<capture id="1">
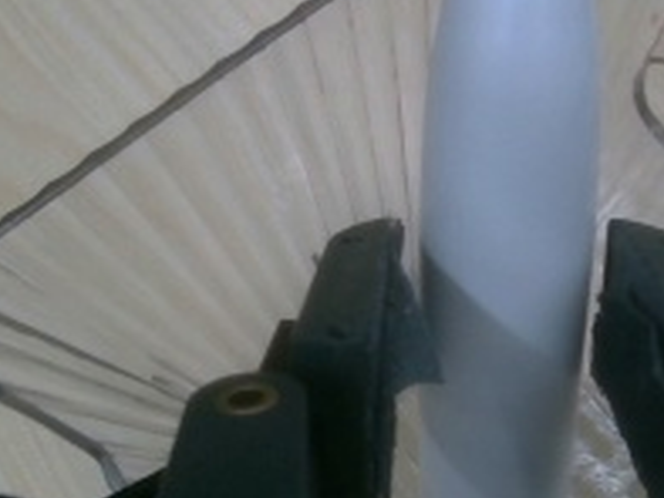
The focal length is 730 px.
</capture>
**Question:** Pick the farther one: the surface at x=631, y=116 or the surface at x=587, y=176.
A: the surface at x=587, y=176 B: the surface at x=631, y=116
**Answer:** B

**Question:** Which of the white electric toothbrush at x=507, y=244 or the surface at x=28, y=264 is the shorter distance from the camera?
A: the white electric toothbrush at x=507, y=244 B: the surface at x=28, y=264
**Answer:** A

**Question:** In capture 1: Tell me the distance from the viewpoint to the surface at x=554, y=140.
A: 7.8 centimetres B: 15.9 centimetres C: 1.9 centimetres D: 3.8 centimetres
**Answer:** A

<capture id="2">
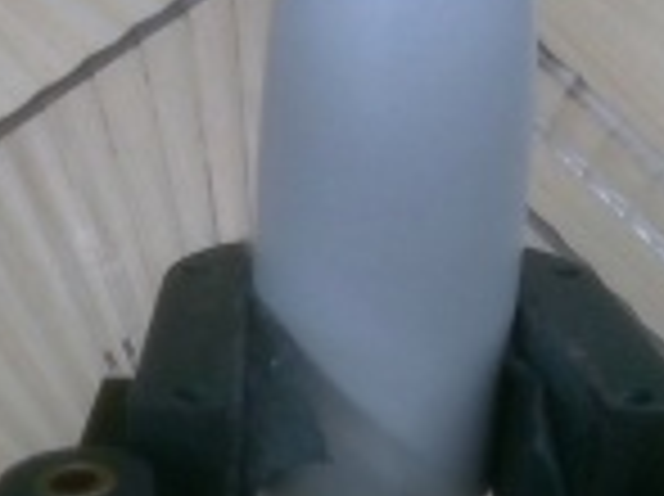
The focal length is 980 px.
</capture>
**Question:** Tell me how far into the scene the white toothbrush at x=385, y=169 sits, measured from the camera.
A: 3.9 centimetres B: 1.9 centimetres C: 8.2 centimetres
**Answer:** C

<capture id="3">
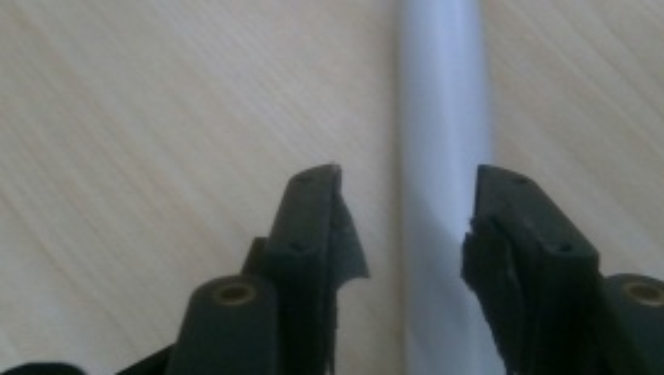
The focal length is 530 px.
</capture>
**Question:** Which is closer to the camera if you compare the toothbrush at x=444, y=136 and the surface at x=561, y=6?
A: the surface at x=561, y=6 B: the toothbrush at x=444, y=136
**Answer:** B

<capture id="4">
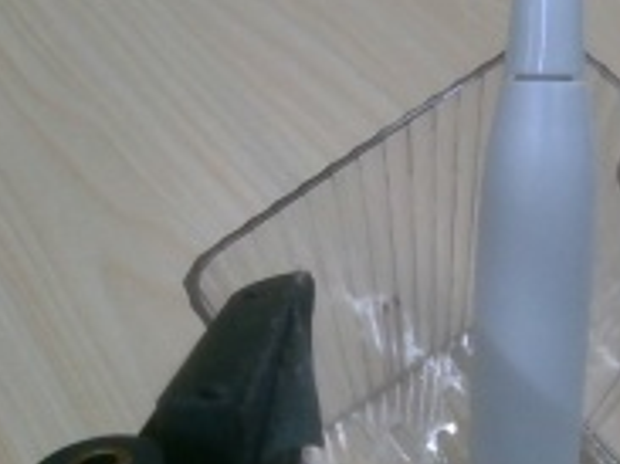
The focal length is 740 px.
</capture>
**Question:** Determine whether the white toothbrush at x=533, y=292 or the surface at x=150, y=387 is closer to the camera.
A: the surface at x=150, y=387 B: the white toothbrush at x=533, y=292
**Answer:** B

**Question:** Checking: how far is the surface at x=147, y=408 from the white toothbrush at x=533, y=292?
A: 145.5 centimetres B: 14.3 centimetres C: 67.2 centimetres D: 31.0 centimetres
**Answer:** B

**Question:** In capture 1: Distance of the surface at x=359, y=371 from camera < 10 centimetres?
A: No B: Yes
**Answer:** B

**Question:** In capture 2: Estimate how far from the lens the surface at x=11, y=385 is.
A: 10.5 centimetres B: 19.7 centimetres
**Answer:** B

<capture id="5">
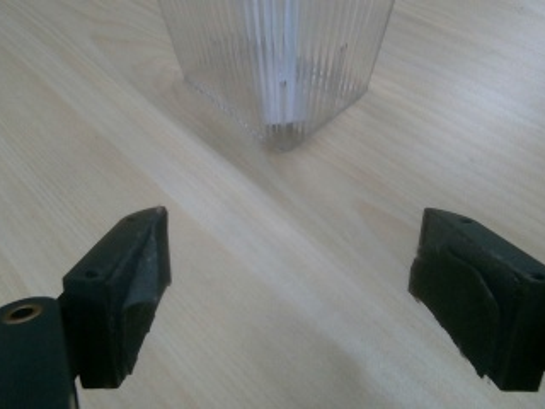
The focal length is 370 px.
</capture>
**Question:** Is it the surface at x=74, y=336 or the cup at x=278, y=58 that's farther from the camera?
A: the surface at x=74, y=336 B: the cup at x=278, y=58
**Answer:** B

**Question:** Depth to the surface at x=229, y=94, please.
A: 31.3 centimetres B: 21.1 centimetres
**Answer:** B

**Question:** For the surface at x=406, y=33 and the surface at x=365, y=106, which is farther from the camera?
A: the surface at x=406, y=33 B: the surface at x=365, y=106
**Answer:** A

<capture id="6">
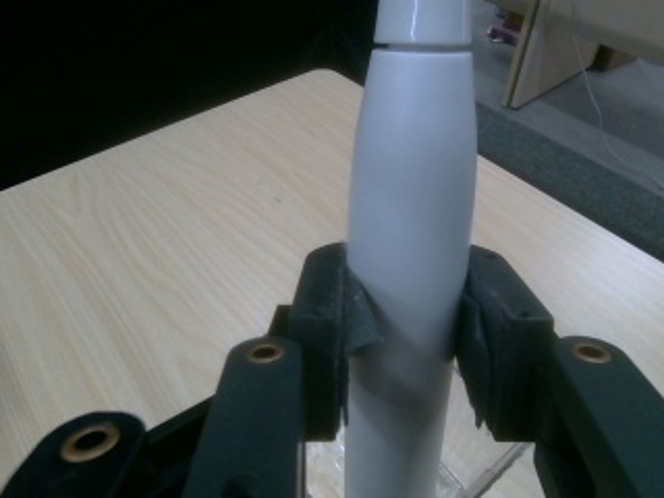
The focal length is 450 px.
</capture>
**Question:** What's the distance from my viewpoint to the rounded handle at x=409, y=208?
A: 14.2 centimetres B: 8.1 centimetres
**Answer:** B

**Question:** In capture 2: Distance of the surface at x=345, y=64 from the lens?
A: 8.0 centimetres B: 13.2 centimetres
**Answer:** A

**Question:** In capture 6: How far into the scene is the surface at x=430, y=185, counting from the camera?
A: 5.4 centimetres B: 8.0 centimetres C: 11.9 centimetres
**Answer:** B

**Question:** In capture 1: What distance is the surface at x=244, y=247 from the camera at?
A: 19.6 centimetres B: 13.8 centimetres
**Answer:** A

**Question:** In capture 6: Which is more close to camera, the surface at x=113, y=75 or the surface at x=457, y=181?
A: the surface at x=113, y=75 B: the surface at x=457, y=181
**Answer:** B

